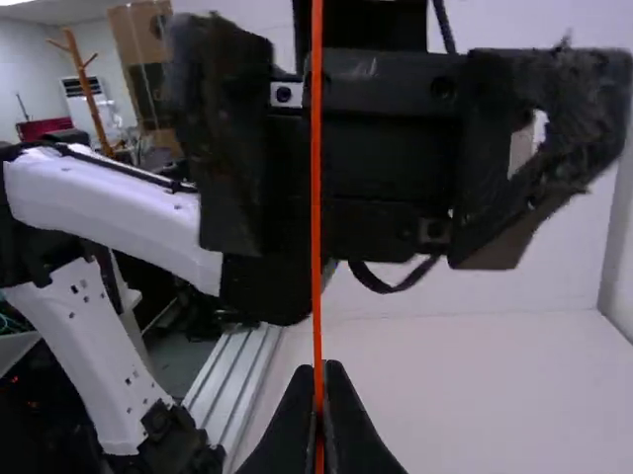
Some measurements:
Q1. From this vantage point, how far off is the spot at (62, 181)?
1: 264 mm
2: 403 mm
3: 173 mm
4: 113 mm
A1. 1

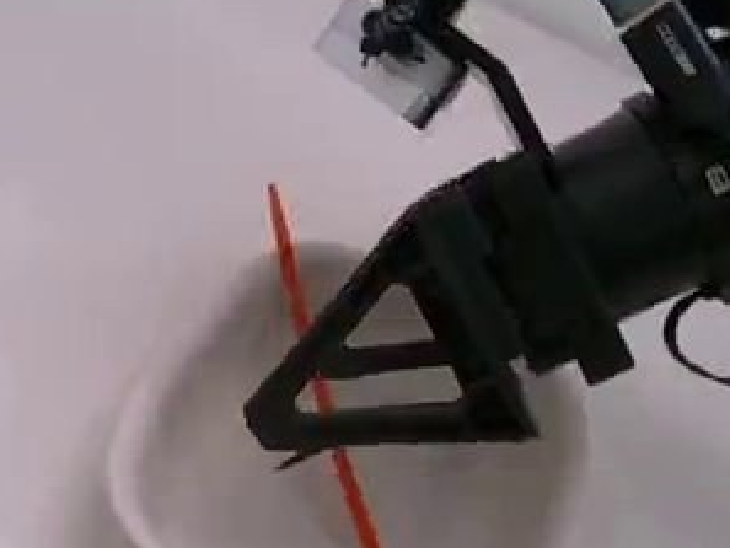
Q2. From this vantage point, how far off is the spot at (212, 342)?
1: 163 mm
2: 714 mm
3: 341 mm
4: 1493 mm
A2. 3

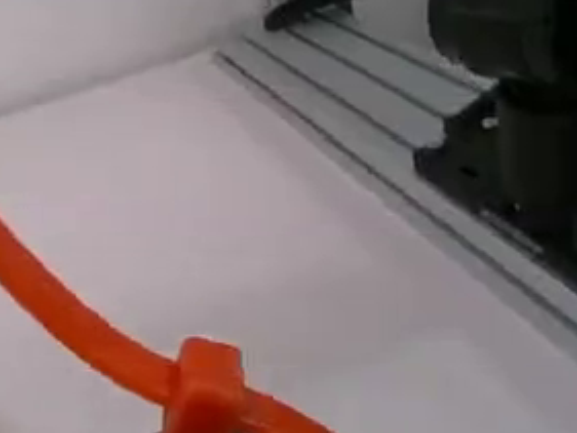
Q3. From this vantage point, how far off is the spot at (60, 161)?
1: 717 mm
2: 1380 mm
A3. 1

